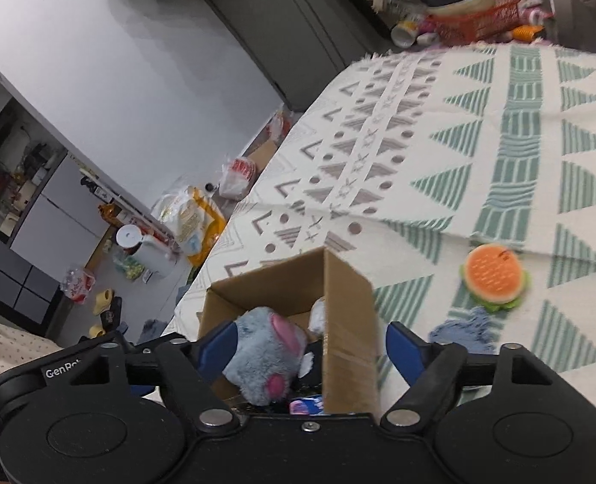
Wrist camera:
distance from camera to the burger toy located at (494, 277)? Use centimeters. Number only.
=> 21.6
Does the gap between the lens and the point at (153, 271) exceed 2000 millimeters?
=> no
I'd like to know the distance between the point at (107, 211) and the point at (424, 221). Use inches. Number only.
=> 82.5
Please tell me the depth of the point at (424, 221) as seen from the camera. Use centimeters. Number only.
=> 30.9
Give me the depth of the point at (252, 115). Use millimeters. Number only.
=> 1496
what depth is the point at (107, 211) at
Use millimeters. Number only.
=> 1856
